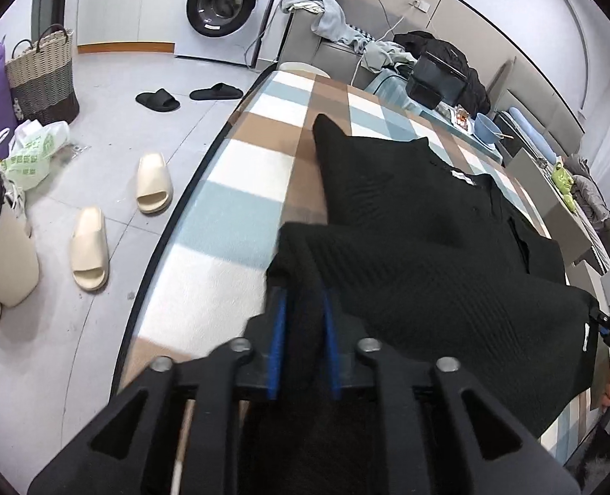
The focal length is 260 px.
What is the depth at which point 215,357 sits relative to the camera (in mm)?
71

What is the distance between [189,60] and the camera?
1.315 metres

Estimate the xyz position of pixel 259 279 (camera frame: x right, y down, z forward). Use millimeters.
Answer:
(-29, 21, 162)

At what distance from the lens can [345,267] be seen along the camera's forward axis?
0.450 ft

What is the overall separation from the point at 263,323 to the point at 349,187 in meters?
0.156

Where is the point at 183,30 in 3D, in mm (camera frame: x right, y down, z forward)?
(-840, -1464, 1148)

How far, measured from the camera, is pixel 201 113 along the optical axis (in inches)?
39.53

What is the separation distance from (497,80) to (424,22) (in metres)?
1.060

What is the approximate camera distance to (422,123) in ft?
1.459

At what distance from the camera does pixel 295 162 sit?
0.238 meters

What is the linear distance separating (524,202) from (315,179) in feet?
1.850

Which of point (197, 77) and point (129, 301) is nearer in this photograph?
point (129, 301)

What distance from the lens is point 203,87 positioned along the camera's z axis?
1.149 metres

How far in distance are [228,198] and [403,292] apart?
0.460 feet

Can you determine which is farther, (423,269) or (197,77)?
(197,77)

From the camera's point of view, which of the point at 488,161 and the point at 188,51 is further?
the point at 188,51

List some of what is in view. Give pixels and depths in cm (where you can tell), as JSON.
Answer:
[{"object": "woven basket", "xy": [43, 79]}, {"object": "black knit garment", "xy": [417, 225]}, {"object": "checked tablecloth", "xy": [245, 167], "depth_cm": 21.3}, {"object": "washing machine", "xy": [224, 7]}]

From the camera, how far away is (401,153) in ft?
0.973
